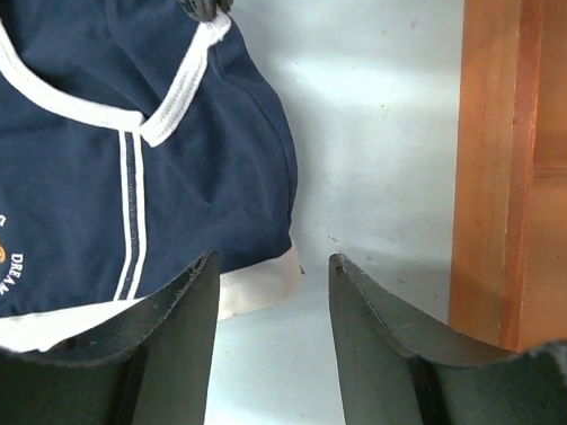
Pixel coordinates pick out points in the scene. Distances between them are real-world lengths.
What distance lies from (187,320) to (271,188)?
77 millimetres

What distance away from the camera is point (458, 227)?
0.565 ft

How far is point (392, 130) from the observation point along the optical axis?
0.176 meters

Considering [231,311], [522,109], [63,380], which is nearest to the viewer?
[63,380]

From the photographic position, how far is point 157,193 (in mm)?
183

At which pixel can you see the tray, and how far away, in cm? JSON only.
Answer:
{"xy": [496, 132], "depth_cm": 13.7}

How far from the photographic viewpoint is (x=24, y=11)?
0.179m

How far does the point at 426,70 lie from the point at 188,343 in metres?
0.137

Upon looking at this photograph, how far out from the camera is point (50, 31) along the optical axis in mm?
177

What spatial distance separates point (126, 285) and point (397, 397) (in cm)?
14.5

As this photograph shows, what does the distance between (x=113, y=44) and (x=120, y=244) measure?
0.082 m

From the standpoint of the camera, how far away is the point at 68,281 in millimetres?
187

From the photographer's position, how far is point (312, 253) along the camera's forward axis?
0.182m

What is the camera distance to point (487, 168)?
5.67 inches

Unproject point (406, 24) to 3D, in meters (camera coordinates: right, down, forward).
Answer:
(0.048, -0.073, 0.172)

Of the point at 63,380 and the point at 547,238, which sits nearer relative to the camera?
the point at 63,380

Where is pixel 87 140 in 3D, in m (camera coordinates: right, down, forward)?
(-0.082, -0.030, 0.182)

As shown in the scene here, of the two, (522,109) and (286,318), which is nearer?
(522,109)
